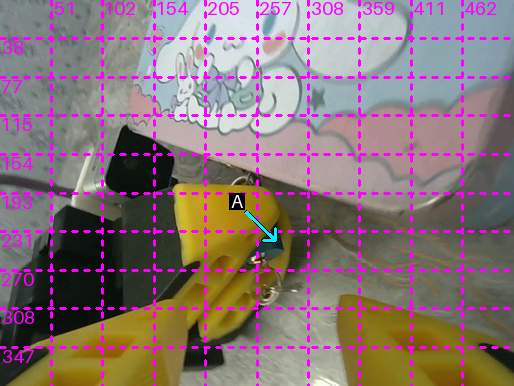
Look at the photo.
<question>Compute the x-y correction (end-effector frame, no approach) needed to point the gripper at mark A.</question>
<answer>right by 0.2 inches / up by 0.2 inches</answer>
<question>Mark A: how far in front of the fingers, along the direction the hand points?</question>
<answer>1.2 inches</answer>
